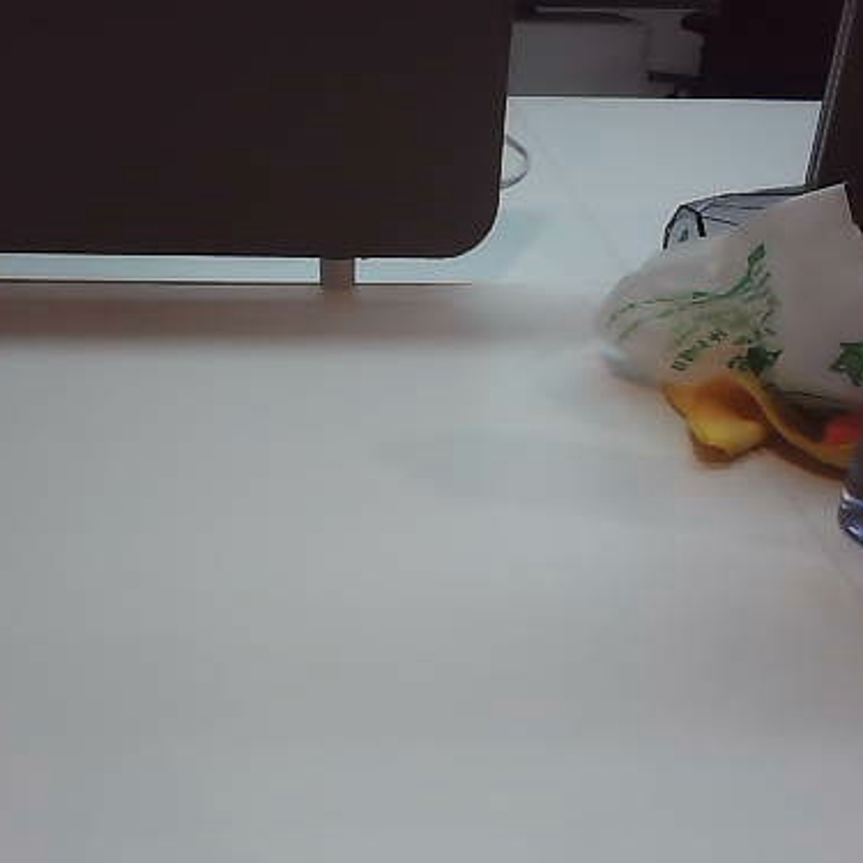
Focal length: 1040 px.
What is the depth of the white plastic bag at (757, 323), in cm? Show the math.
Physical span ≈ 7.8 cm
Opposite edges: (721, 237), (789, 398)
Span in pixels = √((789 - 721)² + (398 - 237)²) = 175 px
Distance = focal length · physical span / span in pixels = 1040 · 7.8 / 175 = 46.4 cm
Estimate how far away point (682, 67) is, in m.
3.43
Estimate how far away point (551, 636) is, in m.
0.36
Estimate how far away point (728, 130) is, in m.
1.05
